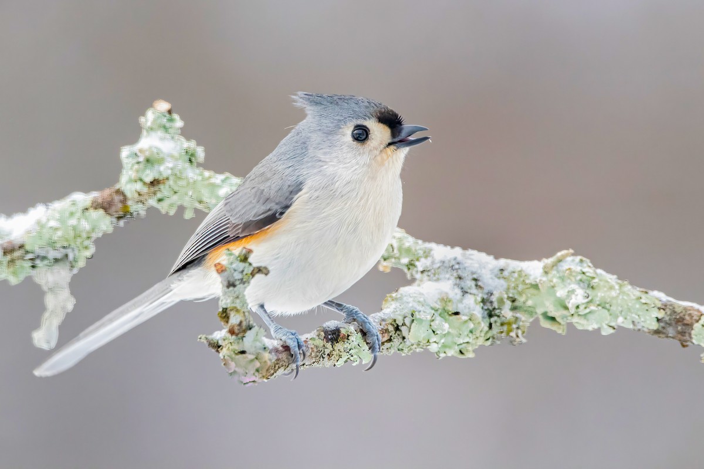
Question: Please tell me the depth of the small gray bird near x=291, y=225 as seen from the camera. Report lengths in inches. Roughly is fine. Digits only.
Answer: 10

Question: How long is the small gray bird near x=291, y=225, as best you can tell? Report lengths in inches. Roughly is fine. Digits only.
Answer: 6

